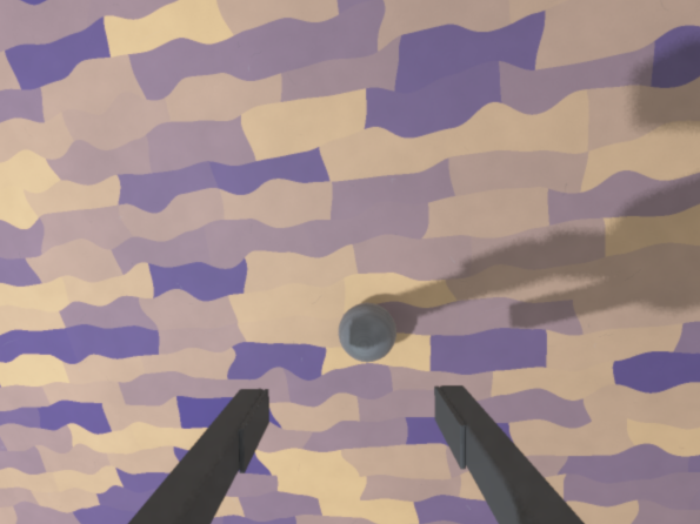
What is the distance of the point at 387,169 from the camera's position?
21.0 centimetres

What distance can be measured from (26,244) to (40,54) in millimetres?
147

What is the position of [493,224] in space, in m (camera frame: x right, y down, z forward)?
(0.094, -0.024, 0.208)

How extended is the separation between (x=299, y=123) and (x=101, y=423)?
0.328m

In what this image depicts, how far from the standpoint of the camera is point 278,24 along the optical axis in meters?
0.201

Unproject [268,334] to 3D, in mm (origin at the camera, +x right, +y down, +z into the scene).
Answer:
(-65, 58, 251)

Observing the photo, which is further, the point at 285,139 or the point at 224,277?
the point at 224,277

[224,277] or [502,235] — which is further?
[224,277]

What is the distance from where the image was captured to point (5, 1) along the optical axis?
224mm

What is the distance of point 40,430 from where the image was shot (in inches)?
12.30

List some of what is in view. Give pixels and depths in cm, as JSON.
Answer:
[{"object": "ball", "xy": [367, 331], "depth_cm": 19.7}]

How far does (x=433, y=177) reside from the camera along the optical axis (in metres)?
0.207

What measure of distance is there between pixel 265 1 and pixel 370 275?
7.36 inches

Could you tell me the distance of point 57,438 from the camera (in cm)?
31.2

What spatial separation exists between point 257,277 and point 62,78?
0.198 meters

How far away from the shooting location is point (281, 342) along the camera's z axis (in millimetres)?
251

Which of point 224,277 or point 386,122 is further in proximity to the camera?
point 224,277

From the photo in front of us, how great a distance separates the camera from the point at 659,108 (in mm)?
181
